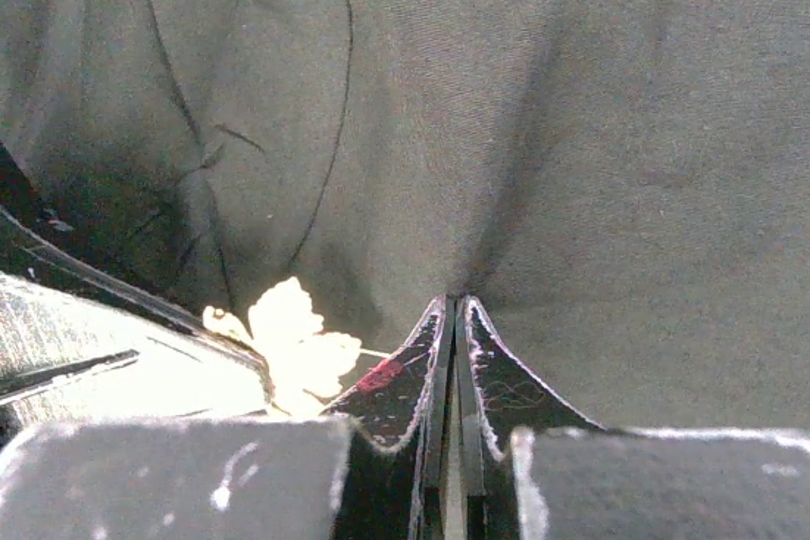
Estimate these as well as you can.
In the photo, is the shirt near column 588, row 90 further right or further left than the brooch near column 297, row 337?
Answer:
right
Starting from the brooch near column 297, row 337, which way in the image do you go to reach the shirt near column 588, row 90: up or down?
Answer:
up
